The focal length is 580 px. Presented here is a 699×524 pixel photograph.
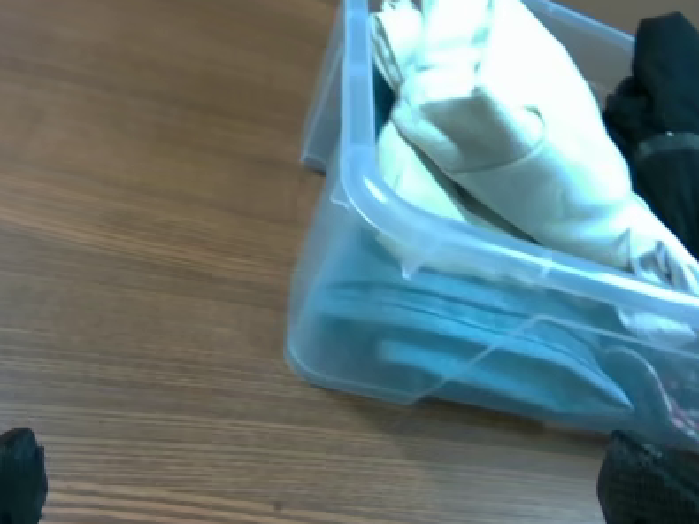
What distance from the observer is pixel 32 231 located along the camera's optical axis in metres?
0.287

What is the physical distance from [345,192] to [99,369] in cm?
14.5

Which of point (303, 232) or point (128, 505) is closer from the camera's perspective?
point (128, 505)

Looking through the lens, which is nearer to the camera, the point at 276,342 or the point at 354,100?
the point at 354,100

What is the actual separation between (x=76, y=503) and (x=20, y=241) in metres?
0.135

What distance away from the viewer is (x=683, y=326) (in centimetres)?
24.1

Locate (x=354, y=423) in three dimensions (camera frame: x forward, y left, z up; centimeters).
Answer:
(28.9, -0.2, -8.1)

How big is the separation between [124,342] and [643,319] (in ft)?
0.752

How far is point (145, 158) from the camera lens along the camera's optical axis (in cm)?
35.0

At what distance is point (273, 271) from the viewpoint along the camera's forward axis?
1.090 feet

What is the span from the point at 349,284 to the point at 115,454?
121mm

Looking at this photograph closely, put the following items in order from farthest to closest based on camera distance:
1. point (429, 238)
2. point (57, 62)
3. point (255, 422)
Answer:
point (57, 62)
point (255, 422)
point (429, 238)

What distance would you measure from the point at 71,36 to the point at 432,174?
29.3 cm

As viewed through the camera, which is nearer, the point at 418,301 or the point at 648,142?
the point at 418,301

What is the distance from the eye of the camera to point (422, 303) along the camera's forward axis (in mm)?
239

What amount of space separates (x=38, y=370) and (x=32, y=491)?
0.176 m

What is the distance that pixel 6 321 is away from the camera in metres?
0.253

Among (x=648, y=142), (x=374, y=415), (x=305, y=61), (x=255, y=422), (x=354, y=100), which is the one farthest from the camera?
(x=305, y=61)

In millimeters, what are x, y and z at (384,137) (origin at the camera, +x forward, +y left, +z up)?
(296, -18, 64)

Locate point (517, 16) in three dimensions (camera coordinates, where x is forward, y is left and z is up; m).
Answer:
(0.320, -0.093, 0.136)

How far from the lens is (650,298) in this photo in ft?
0.706

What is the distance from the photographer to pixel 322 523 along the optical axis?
252mm

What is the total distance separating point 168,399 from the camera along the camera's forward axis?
0.260 m
